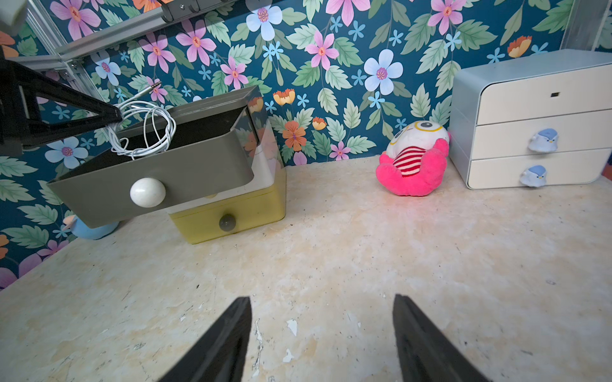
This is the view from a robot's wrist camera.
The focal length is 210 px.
### Tool tip moves 200 millimeters along its heading. Still short of the white knob afterwards? (Y/N)
N

### Tell me the sideways offset of the white knob relative to the end effector. [millimeters]
Left by 173 millimeters

### What's the approach distance from the fingertips to the grey drawer seen at (x=205, y=165)? [millimeters]
154 millimeters

### How big is the sideways gap from the hand to the grey drawer seen at (x=205, y=165), and which way? [millimeters]
Left by 122 millimeters

